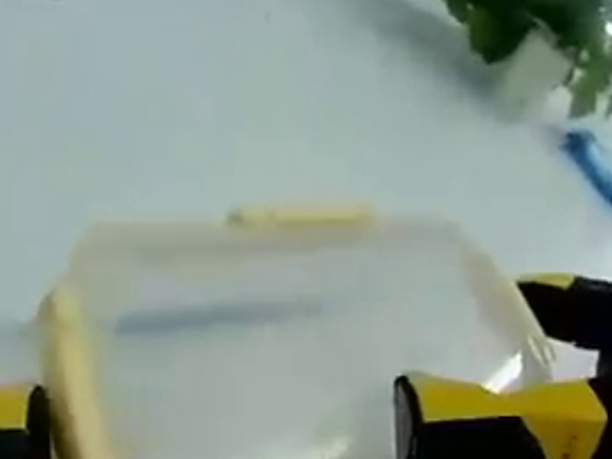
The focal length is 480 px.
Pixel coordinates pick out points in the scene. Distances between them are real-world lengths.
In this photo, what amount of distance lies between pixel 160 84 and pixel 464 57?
1.796 ft

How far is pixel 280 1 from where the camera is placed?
1.606ft

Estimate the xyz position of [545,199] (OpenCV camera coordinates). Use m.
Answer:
(0.263, -0.024, 0.475)

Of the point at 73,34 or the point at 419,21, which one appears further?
the point at 419,21

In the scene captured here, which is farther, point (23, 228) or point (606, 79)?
point (606, 79)

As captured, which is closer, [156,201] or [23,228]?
[23,228]

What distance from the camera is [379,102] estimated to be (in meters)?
0.423

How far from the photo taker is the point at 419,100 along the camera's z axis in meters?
0.473

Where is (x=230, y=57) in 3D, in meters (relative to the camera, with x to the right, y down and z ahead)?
(-0.058, -0.136, 0.358)

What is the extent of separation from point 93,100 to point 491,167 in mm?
369

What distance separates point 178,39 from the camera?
341mm

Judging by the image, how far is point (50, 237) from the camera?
190 millimetres

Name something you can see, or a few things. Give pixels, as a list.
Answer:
- clear plastic food container (280,390)

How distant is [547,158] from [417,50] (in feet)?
0.736

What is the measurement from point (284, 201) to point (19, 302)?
159 millimetres

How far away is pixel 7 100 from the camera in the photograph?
0.222 m

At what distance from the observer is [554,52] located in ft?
1.752

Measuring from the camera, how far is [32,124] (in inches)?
8.73
